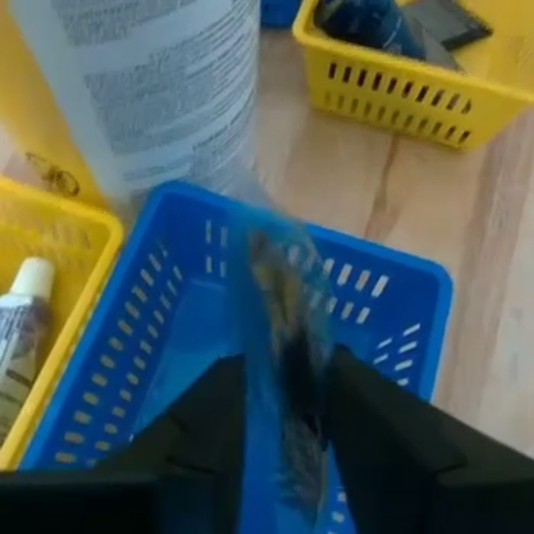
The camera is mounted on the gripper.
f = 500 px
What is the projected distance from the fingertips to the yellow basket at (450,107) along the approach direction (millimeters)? around 141 millimeters
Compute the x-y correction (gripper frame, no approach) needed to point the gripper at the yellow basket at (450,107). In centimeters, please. right 8.7 centimeters, up 5.3 centimeters
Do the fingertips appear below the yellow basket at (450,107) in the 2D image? yes
